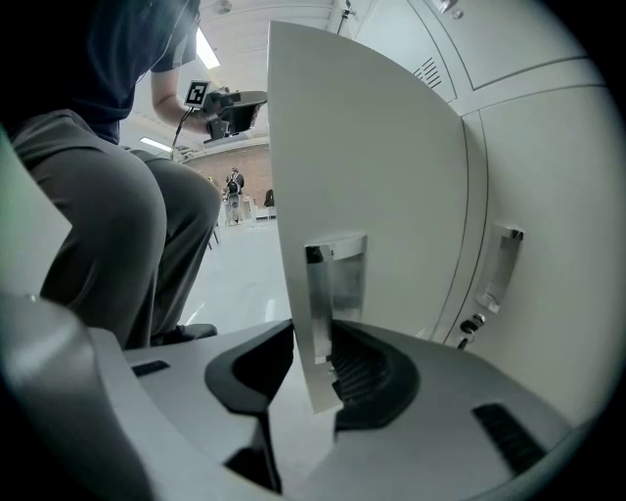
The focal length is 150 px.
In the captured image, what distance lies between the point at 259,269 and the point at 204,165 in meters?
4.928

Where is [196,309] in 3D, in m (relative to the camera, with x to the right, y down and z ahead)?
(-0.529, 0.287, 0.534)

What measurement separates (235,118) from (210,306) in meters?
0.697

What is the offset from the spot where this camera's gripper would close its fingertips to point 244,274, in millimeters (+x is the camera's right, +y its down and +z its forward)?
(-410, 117, 731)

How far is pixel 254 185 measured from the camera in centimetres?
420.1

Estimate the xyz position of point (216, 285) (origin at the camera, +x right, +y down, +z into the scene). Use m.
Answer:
(-0.541, 0.219, 0.730)

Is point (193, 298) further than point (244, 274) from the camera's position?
No

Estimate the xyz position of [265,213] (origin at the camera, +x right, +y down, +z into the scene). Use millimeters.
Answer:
(-1506, -1044, 4518)

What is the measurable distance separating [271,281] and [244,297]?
170mm

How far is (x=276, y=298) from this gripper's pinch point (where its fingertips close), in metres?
0.527

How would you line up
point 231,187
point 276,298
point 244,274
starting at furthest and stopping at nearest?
1. point 231,187
2. point 244,274
3. point 276,298

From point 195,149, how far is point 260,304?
18.203ft

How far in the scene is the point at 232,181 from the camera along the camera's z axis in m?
3.484

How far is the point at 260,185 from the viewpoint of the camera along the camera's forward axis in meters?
4.240

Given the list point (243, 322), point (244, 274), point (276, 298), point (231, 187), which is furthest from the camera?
point (231, 187)

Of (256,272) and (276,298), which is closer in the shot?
(276,298)

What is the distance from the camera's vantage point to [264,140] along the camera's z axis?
12.741ft

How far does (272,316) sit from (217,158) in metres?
5.253

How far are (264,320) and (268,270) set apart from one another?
0.427 m

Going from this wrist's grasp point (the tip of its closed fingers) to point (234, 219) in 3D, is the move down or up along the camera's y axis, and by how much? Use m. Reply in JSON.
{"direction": "up", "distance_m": 0.841}

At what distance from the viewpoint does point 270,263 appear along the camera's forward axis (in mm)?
971

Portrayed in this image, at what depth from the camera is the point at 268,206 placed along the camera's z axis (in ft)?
14.646

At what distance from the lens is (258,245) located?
57.96 inches

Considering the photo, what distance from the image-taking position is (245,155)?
3.901 m

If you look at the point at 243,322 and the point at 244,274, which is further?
the point at 244,274

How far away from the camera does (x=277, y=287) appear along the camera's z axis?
26.69 inches
